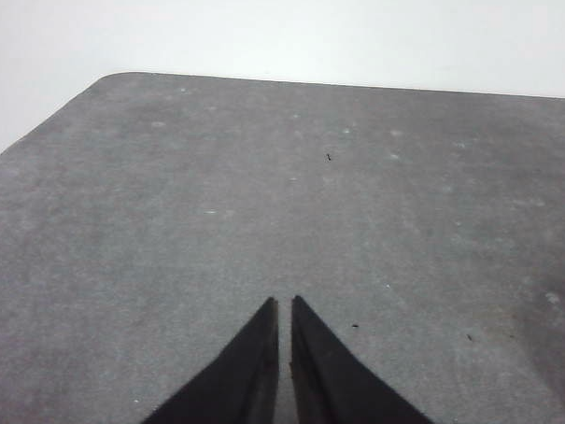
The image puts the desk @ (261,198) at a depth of 40.1cm.
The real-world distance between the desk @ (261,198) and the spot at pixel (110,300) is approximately 16.6cm.
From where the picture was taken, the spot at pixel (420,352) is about 26.0cm away.
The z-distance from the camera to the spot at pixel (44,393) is 22.5cm.
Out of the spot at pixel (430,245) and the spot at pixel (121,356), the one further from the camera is the spot at pixel (430,245).
